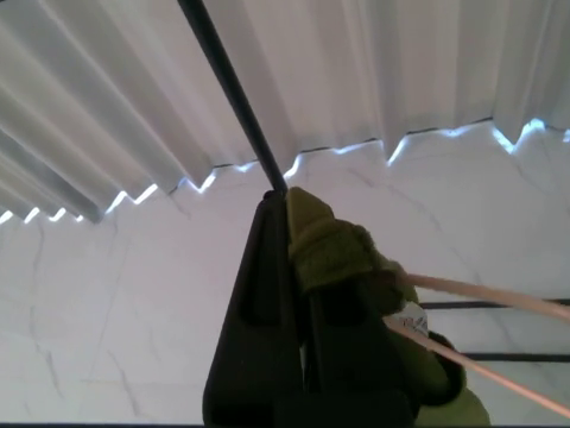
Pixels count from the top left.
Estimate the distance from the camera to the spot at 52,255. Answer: 6 feet, roughly.
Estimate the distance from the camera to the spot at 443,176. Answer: 5 feet, roughly.
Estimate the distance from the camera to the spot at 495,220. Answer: 4 feet, roughly.
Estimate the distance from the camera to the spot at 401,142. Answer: 5 feet, roughly.
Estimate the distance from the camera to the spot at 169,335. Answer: 4 feet, roughly.
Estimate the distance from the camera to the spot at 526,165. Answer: 4 feet, roughly.
